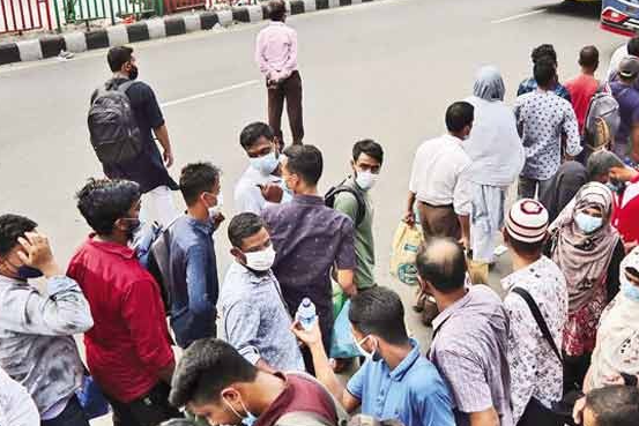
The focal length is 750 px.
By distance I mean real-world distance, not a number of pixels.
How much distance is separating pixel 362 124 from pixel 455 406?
587cm

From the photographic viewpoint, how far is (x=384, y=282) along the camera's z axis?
16.2 ft

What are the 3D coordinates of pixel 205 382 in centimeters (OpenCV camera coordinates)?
(-29, 43, 197)

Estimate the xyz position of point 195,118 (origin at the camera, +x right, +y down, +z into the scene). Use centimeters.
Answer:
(-132, -102, 815)

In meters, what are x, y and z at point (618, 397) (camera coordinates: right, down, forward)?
(0.83, 0.51, 2.02)

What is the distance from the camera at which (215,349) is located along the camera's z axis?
1970 millimetres

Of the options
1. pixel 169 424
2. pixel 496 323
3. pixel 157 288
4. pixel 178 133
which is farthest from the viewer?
pixel 178 133

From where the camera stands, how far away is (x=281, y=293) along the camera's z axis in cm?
310

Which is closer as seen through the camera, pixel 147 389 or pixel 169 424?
pixel 169 424

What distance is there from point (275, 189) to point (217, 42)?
8.82 metres

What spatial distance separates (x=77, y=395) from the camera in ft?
9.73

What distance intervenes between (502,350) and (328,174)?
437cm

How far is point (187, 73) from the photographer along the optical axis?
1012 centimetres

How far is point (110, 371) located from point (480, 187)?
247 cm

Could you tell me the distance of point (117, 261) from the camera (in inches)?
108

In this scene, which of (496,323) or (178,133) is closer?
(496,323)

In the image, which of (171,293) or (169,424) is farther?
(171,293)

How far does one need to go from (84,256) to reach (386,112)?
5907 millimetres

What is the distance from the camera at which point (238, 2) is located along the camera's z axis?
14573 mm

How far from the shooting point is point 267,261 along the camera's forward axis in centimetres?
273

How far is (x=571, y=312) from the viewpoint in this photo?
340 centimetres

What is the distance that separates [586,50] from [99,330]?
3838 millimetres

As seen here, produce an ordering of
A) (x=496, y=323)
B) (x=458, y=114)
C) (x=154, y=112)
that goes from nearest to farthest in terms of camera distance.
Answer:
(x=496, y=323), (x=458, y=114), (x=154, y=112)
